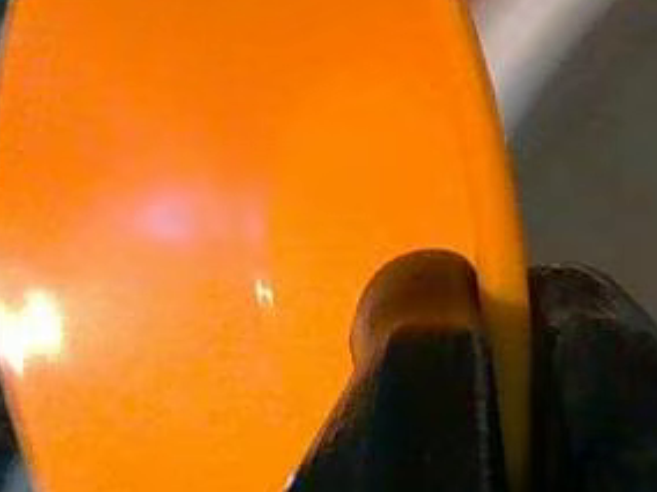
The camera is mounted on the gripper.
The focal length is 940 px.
true distance pixel (x=560, y=68) to pixel (x=394, y=296) - 27 cm
true distance pixel (x=327, y=259) to pixel (x=274, y=204) - 2 cm
true distance pixel (x=486, y=176) to pixel (x=625, y=3) - 25 cm
camera depth of pixel (x=560, y=68) - 33 cm
pixel (x=625, y=3) depth estimate - 31 cm
depth reading for pixel (x=394, y=296) - 8 cm
depth of pixel (x=440, y=481) - 6 cm
